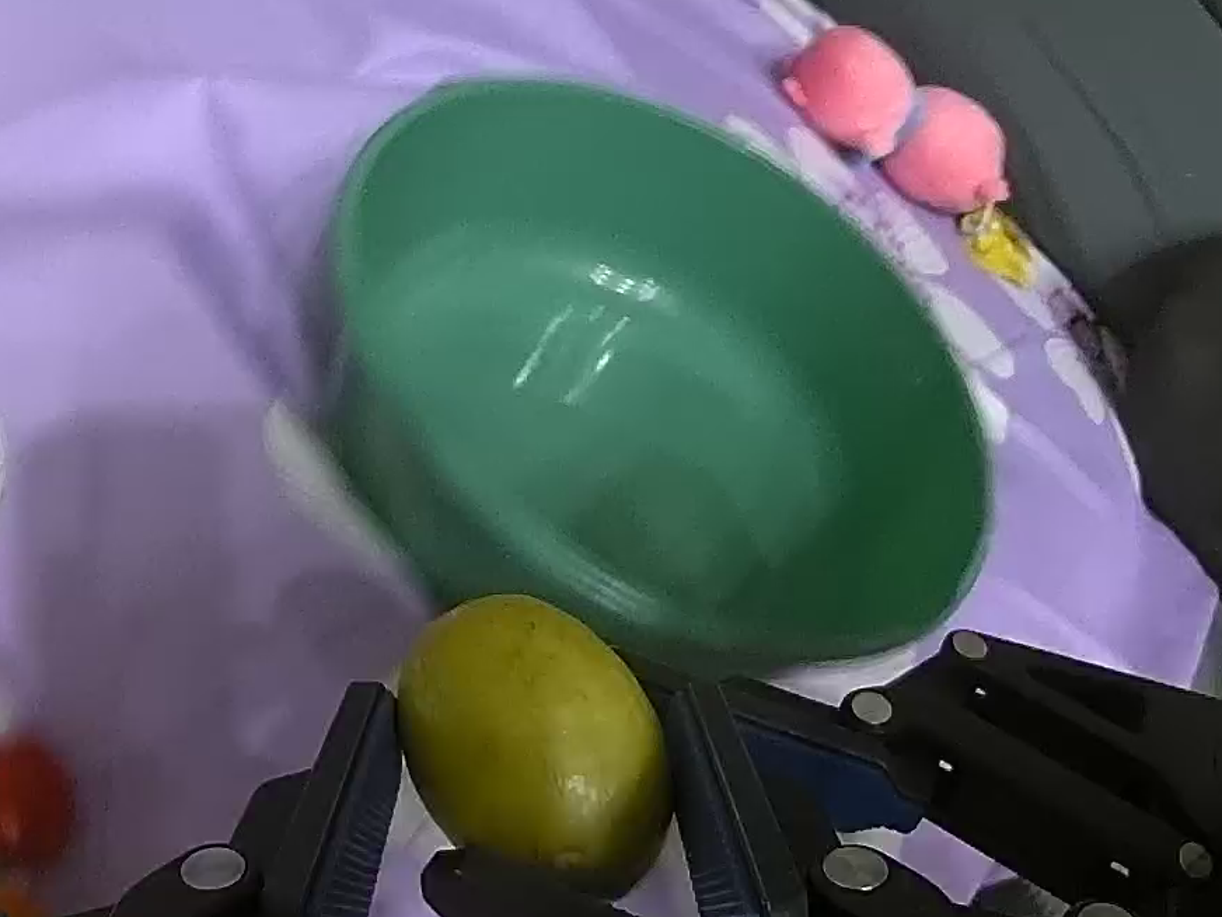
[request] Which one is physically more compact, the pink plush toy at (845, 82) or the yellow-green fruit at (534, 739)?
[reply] the yellow-green fruit
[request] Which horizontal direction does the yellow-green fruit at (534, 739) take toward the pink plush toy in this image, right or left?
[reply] right
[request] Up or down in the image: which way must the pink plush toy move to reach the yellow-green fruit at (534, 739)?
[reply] down
